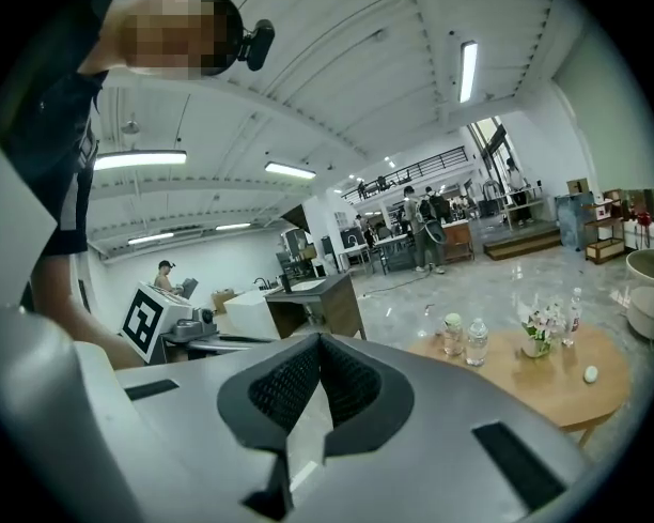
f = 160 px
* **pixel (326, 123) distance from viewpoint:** 2.07 meters
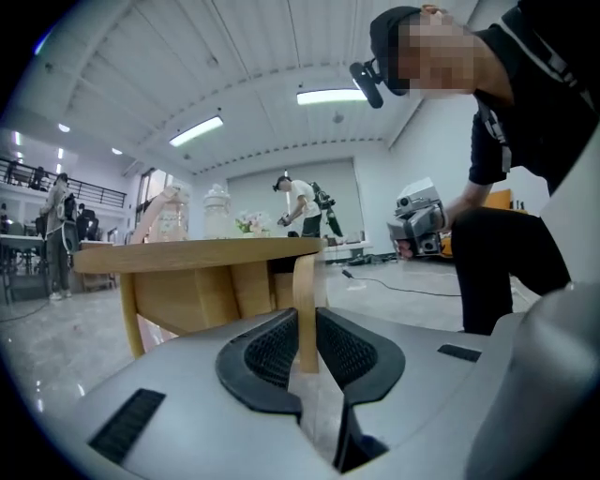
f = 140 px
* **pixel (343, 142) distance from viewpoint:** 3.10 meters
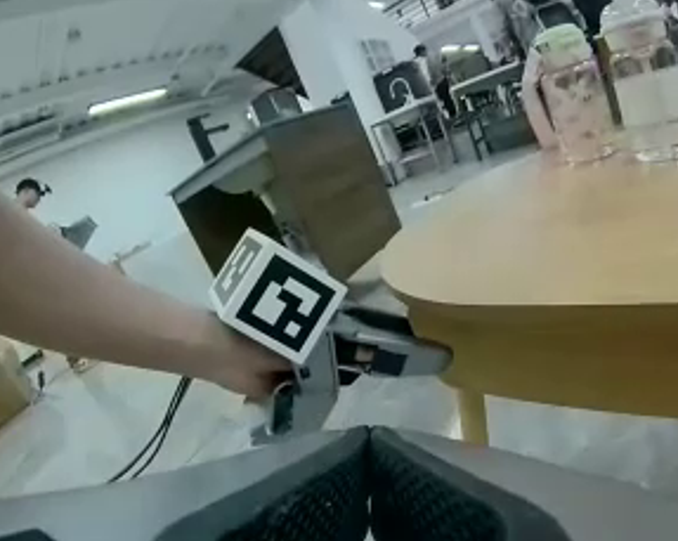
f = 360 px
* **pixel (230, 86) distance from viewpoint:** 5.77 meters
